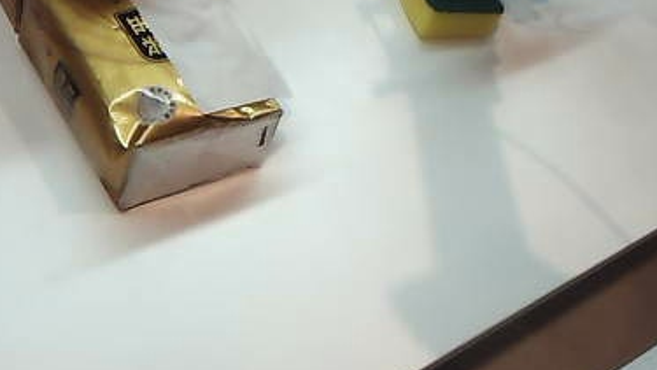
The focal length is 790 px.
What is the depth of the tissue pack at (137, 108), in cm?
46.8
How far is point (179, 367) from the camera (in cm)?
42.2
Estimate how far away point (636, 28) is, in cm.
73.7
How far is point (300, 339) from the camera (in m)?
0.454
